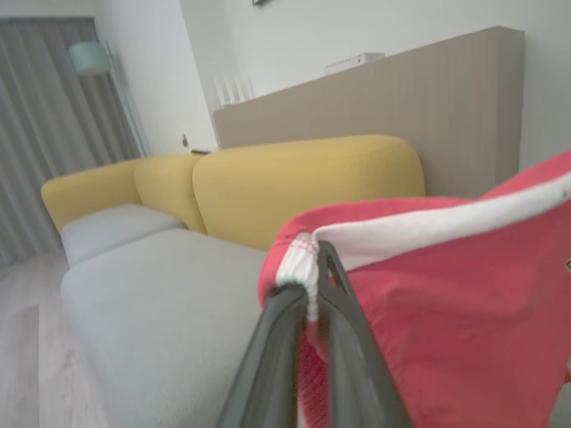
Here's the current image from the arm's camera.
The camera depth at pixel [153, 116] is 8.3 feet.
The camera depth at pixel [52, 188] is 7.4 feet.
Pixel [45, 309] sits deeper in the scene than pixel [235, 193], by 1.6 feet.
The range offset of pixel [231, 227] beyond pixel [339, 182] is 1.9 feet.
